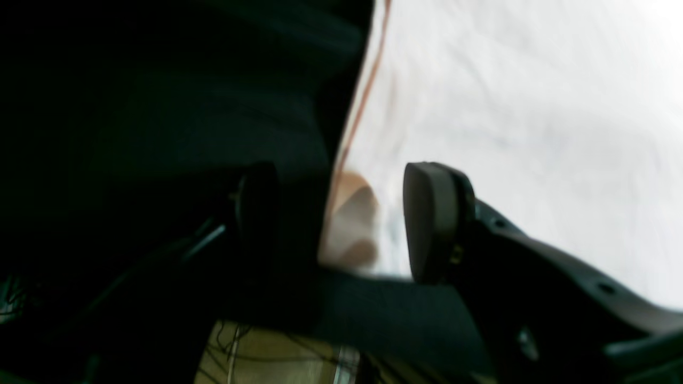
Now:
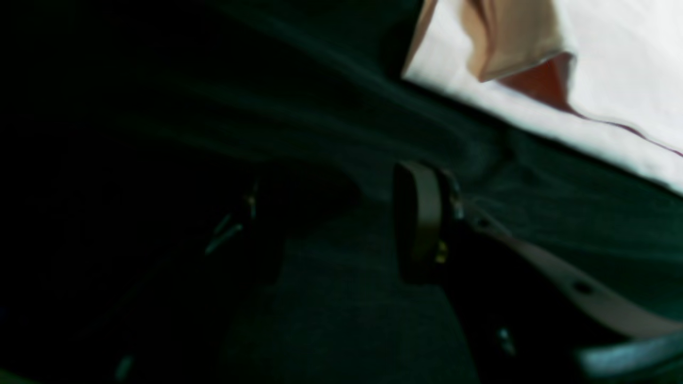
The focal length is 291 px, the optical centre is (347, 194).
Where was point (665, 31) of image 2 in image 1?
out of view
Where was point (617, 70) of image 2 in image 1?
out of view
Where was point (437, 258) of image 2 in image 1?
on the gripper
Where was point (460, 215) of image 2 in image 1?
on the gripper
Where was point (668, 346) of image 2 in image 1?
on the gripper
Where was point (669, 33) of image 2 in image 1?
out of view
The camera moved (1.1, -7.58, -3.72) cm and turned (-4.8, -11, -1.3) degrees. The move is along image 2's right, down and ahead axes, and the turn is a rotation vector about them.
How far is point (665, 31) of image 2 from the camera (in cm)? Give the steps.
In image 1: out of view, so can't triangulate
Depth ≈ 16.9 cm
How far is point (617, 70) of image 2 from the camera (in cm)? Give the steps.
In image 1: out of view, so can't triangulate
Depth ≈ 16.6 cm
